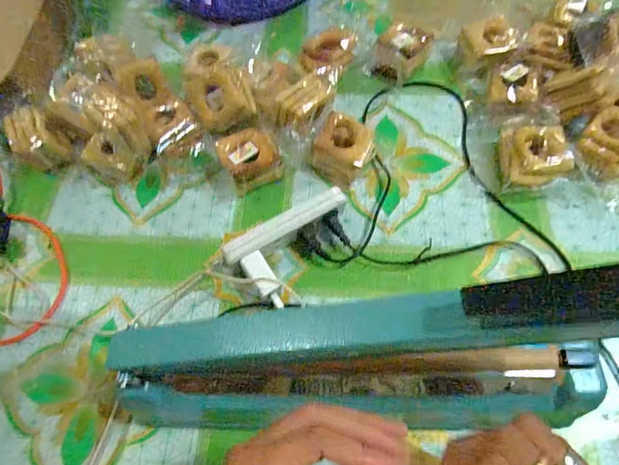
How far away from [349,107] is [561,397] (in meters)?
0.409

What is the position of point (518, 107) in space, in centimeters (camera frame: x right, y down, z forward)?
(24.6, -14.6, 52.9)

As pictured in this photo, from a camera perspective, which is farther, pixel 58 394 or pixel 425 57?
pixel 425 57

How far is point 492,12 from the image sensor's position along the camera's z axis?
2.137 feet

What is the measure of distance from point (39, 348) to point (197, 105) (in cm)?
32.7

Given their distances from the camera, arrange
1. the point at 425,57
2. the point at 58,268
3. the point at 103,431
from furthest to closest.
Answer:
the point at 425,57 > the point at 58,268 > the point at 103,431

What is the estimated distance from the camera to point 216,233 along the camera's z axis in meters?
0.505

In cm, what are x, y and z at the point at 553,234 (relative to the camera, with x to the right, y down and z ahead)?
(27.5, 0.3, 49.9)

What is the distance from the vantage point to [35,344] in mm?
447

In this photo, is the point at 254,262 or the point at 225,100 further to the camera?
the point at 225,100

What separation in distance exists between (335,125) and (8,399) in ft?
1.507

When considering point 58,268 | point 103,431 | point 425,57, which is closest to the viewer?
point 103,431

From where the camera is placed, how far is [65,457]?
0.388 meters

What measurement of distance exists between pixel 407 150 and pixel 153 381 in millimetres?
398

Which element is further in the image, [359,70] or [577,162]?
[359,70]

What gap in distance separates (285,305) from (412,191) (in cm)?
21.2

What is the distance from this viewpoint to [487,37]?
0.590 metres

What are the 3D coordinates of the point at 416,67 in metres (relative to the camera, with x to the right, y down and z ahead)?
(0.142, -0.218, 0.593)

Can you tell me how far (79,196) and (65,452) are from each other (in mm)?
297

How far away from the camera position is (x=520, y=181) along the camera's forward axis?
0.504m

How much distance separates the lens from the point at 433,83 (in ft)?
1.960

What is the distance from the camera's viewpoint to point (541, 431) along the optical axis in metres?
0.195

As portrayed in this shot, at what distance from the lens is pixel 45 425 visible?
40.3 cm
